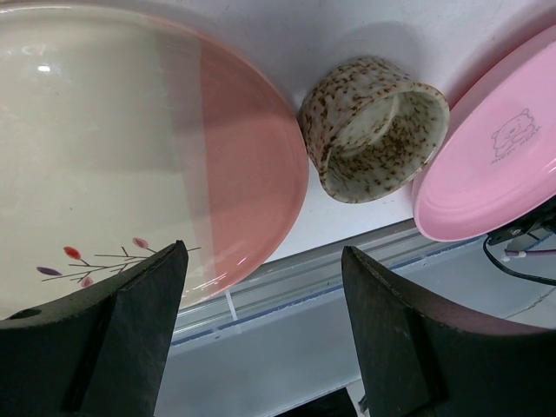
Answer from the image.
Input: Which sits closer to the camera, point (x=46, y=207) or point (x=20, y=144), in this frame?
Output: point (x=20, y=144)
Input: Which sits closer to the camera, point (x=408, y=272) or point (x=268, y=56), in this frame?
Output: point (x=268, y=56)
Input: Which sits closer to the camera, point (x=458, y=249) or point (x=411, y=352), in this frame?
Output: point (x=411, y=352)
Input: Does the gap between the lens and point (x=180, y=12) exceed 5 centimeters?
Output: yes
Input: Distance between point (x=408, y=272) and point (x=411, y=352) please
[cm]
Output: about 34.3 centimeters
Input: Using depth, how far is point (x=458, y=249) from point (x=20, y=144) (cm)?
Output: about 41.4 centimeters
Input: what's the real distance point (x=268, y=56) to point (x=46, y=207)
[cm]
Output: about 13.0 centimeters
